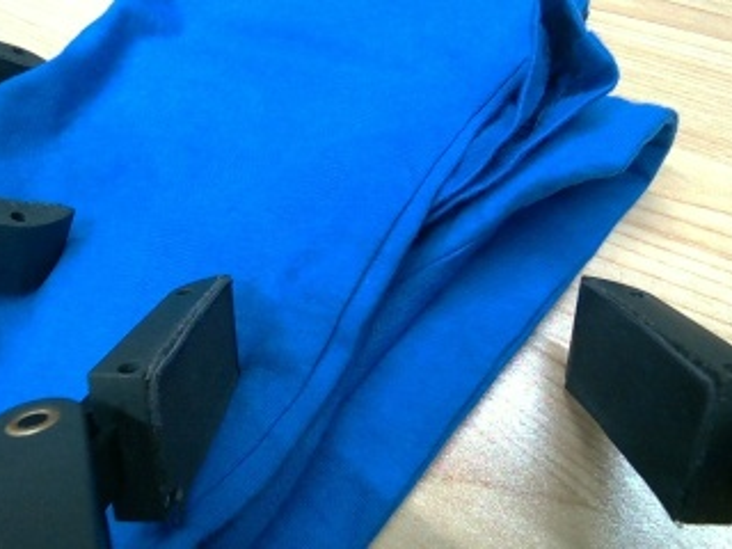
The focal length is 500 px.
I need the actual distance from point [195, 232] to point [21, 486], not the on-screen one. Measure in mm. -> It comes to 68 mm.
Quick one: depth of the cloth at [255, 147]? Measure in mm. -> It's roughly 125 mm from the lens.
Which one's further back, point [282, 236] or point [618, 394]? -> Point [282, 236], I'd say.
